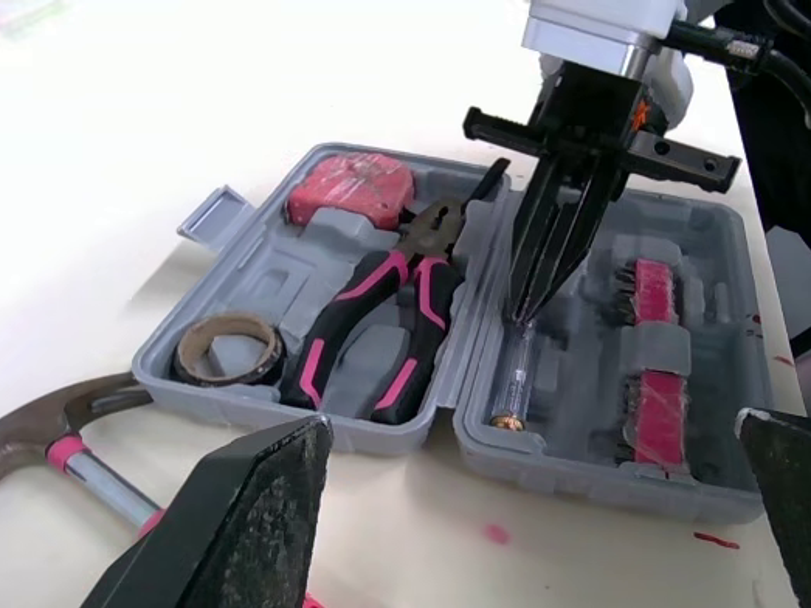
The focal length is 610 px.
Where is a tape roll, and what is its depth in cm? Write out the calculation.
Location: (228, 324)
Edges: (176, 350), (284, 350)
Size in pixels = 284 - 176 = 108 px
True size ≈ 4.2 cm
Depth = focal length · true size / size in pixels = 610 · 4.2 / 108 = 23.7 cm
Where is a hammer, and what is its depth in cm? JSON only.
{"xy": [39, 433], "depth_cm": 21.6}
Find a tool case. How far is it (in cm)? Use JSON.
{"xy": [278, 270], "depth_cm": 29.0}
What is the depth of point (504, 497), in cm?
22.0
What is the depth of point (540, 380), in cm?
24.5
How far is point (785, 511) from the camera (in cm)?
9.0
